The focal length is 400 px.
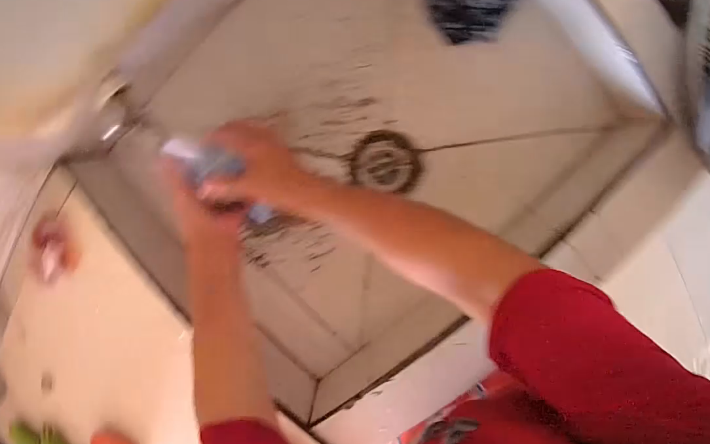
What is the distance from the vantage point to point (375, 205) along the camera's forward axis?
36.5 centimetres

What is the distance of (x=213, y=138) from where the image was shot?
0.431 meters

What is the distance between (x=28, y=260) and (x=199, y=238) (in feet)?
1.257

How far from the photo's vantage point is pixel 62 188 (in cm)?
48.0

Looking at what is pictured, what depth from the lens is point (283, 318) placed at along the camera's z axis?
64.2 cm

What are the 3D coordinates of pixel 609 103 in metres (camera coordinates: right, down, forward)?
(0.389, -0.184, 0.507)

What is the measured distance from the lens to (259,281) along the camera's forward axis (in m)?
0.630

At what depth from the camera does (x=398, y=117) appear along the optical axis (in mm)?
577

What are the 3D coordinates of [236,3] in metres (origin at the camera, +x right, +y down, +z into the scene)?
(-0.181, -0.333, 0.528)

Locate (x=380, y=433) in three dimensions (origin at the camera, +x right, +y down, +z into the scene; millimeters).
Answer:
(37, 315, 542)

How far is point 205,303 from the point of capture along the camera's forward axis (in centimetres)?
38.5

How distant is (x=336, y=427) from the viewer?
0.542 meters

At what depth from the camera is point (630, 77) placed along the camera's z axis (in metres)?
0.419
